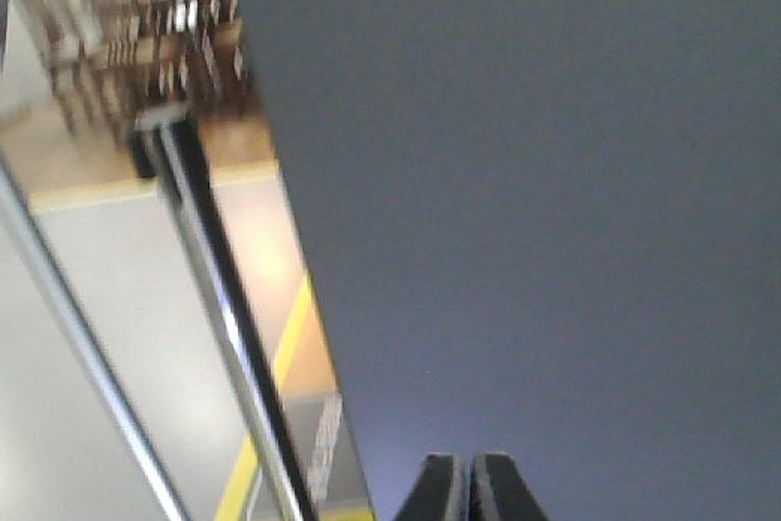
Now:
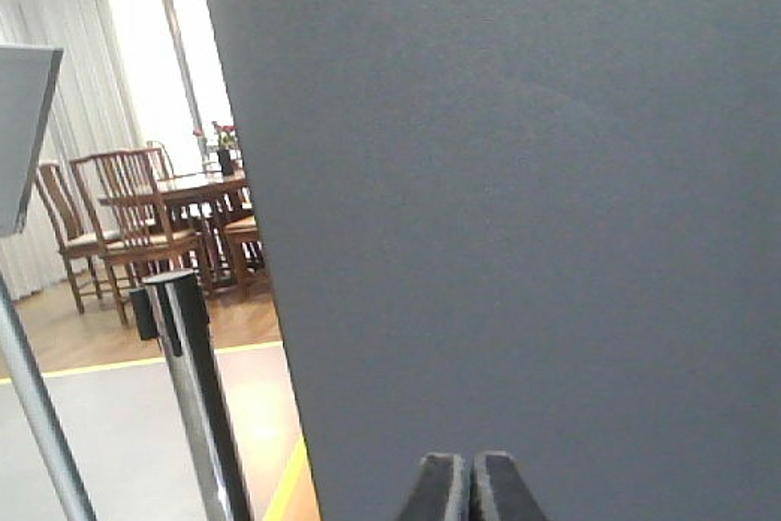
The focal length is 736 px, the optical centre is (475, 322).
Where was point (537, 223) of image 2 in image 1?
[563, 81]
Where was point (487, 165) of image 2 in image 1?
[508, 13]
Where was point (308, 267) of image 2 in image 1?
[314, 130]
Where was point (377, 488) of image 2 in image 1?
[393, 355]
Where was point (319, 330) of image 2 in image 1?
[328, 197]
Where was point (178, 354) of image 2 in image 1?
[180, 203]
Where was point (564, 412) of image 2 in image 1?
[582, 281]
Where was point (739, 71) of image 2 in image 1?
out of view
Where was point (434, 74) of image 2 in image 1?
out of view
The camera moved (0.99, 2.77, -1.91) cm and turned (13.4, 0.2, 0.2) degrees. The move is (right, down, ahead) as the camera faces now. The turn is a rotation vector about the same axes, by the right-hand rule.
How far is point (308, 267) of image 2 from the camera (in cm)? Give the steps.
In image 1: (314, 130)
Lens distortion: small
Corrected for the turn = (314, 130) rotated by (-13.4, -0.2, -0.2) degrees = (316, 307)
Parallax in y = 307 - 267 = 40 px
Pixels from centre = 307 - 322 = -15 px
Depth = (focal length * move down - pixels from centre * move ahead) / parallax = (736 * 2.77 - (-15) * (-1.91)) / 40 = (2038.72 - 28.65) / 40 = 2010.07 / 40 = 50.3 cm
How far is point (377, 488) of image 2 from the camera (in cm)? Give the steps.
In image 1: (393, 355)
Lens distortion: small
Corrected for the turn = (393, 355) rotated by (-13.4, -0.2, -0.2) degrees = (388, 533)
Parallax in y = 533 - 488 = 45 px
Pixels from centre = 533 - 322 = 211 px
Depth = (focal length * move down - pixels from centre * move ahead) / parallax = (736 * 2.77 - 211 * (-1.91)) / 45 = (2038.72 - (-403.01)) / 45 = 2441.73 / 45 = 54.3 cm
